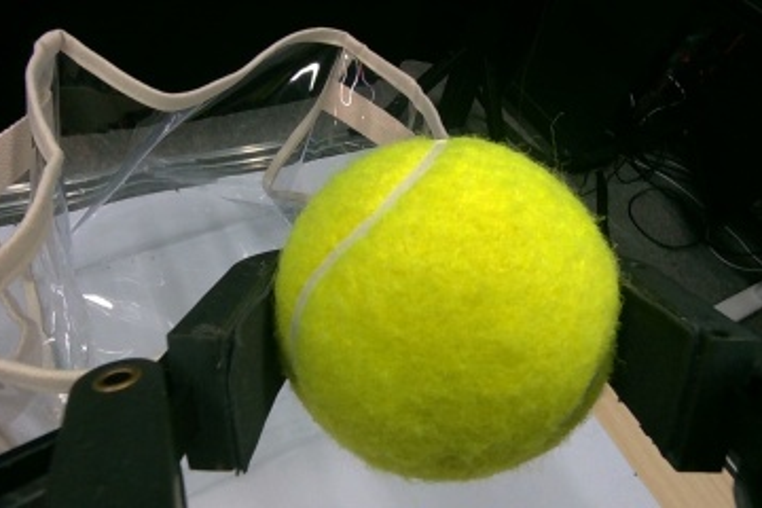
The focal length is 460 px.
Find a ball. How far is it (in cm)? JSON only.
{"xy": [449, 307], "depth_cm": 6.7}
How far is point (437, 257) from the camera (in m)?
0.067
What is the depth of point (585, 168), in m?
1.601
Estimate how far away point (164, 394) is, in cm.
6.0
